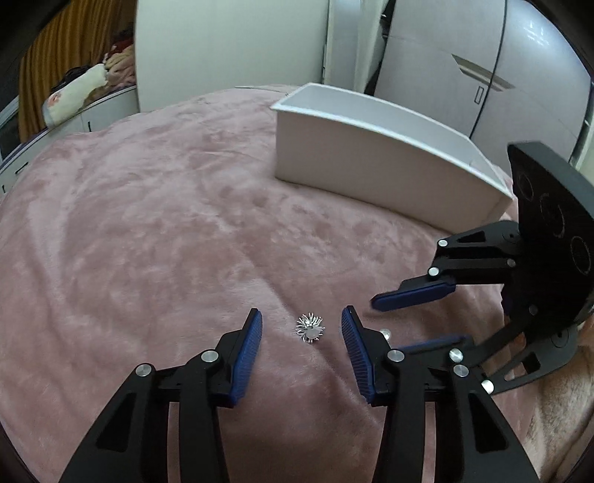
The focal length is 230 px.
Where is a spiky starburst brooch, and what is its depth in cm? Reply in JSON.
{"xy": [308, 329], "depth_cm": 15.0}
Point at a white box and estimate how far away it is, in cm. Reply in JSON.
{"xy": [347, 143], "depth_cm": 20.7}
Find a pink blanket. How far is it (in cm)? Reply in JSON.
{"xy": [145, 233], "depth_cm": 16.1}
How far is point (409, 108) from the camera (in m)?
1.362
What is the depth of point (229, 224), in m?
0.201
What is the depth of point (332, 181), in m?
0.256
